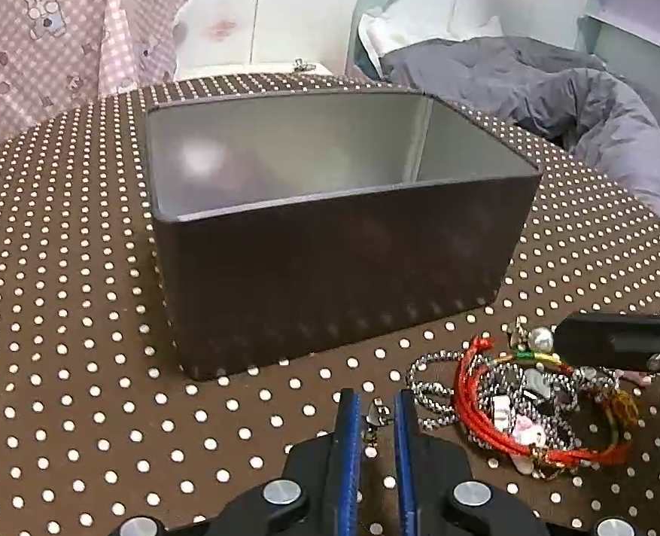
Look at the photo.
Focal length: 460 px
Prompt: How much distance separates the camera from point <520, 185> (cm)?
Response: Point <520, 185> sits about 16.2 cm away.

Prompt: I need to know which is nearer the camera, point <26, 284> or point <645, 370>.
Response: Point <645, 370> is nearer the lens.

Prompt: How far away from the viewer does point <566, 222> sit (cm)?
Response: 27.4 cm from the camera.

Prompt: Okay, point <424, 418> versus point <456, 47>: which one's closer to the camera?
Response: The closer one is point <424, 418>.

